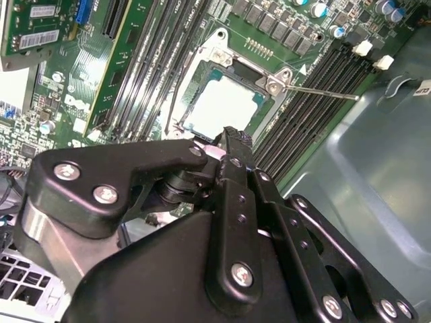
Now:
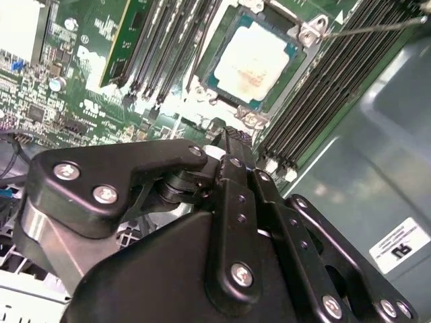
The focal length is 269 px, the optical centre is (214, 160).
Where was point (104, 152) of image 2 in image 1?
on the gripper
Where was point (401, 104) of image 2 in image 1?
[359, 149]
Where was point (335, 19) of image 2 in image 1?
[299, 71]
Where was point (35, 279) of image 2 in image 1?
[27, 304]
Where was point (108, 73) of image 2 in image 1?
[91, 123]
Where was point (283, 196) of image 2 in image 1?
hidden
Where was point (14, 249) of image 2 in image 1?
[9, 275]
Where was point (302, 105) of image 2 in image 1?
[272, 144]
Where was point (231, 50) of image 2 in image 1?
[204, 100]
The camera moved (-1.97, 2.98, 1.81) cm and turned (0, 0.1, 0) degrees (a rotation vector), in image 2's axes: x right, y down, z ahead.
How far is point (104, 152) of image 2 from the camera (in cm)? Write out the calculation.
Same point in image 1: it moves with the camera, so can't triangulate
Estimated depth ~ 8.2 cm
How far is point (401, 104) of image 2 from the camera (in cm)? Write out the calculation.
Same point in image 1: (359, 149)
Lens distortion: small
Without the rotation = (359, 149) rotated by (0, -0.1, 0) degrees = (358, 149)
Shift in y = 149 - 104 = 45 px
Pixels from centre = 149 - 160 = -11 px
Depth = (focal length * move down - pixels from centre * move ahead) / shift = (269 * 2.98 - (-11) * 1.81) / 45 = (801.62 - (-19.91)) / 45 = 821.53 / 45 = 18.3 cm
